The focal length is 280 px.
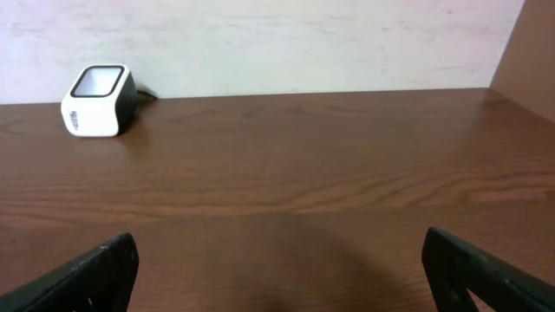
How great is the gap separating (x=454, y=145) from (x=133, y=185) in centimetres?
48.3

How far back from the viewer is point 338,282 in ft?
0.844

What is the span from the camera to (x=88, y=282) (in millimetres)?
70

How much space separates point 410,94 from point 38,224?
669mm

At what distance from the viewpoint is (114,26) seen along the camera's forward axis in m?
0.516

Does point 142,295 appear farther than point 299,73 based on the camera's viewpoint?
No

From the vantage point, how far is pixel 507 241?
0.293 metres

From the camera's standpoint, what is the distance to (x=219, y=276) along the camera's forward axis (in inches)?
10.37

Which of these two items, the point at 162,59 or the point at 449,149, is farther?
the point at 162,59

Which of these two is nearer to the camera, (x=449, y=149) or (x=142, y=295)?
(x=142, y=295)

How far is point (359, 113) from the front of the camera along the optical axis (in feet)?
1.751

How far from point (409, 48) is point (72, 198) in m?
0.638

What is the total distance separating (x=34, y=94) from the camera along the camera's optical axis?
1.896 feet

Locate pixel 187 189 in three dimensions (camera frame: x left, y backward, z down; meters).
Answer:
(0.113, -0.363, 0.045)

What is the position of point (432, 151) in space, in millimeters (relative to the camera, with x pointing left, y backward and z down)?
(-242, -431, -6)

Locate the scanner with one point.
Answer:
(98, 100)

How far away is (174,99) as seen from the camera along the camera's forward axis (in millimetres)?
596

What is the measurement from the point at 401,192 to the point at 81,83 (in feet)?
1.738
